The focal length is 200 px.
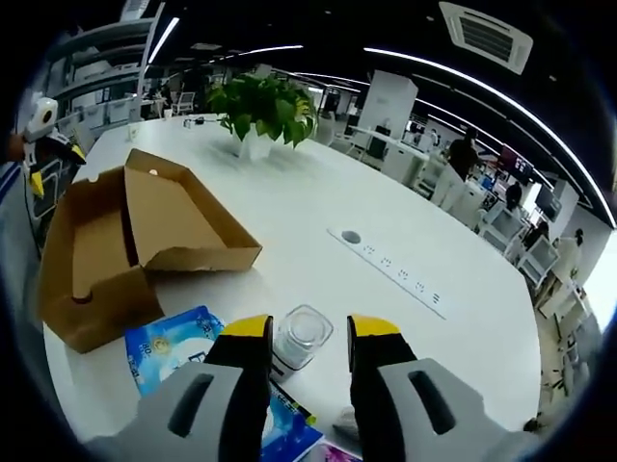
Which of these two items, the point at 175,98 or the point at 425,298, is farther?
the point at 175,98

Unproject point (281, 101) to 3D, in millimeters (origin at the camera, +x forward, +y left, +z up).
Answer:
(473, 78, 342)

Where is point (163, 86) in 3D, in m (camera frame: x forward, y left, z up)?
(3.497, 4.091, 3.962)

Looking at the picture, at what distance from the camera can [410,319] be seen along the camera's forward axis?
0.879 ft

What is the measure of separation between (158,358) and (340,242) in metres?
0.346

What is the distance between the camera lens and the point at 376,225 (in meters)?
0.474

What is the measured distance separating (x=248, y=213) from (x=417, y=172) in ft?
10.495

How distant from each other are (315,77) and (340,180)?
6153mm

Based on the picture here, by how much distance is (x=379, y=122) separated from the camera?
4.644 m

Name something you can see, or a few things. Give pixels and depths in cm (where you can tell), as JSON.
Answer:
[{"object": "socket strip", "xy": [386, 269], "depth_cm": 35.1}, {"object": "round white table", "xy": [318, 207], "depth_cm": 47.5}, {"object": "blue soft pack", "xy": [169, 346], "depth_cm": 12.7}, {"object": "small clear jar", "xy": [299, 337]}, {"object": "box", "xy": [106, 241]}]

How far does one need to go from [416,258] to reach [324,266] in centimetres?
22.8

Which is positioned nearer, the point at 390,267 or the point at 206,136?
the point at 390,267

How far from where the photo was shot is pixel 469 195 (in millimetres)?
2025

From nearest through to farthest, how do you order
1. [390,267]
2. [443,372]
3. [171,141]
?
[443,372]
[390,267]
[171,141]

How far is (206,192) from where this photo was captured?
33.5 cm

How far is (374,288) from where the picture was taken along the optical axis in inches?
12.13

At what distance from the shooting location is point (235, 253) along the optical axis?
22.3 centimetres

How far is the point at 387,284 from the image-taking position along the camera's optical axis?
0.321 meters
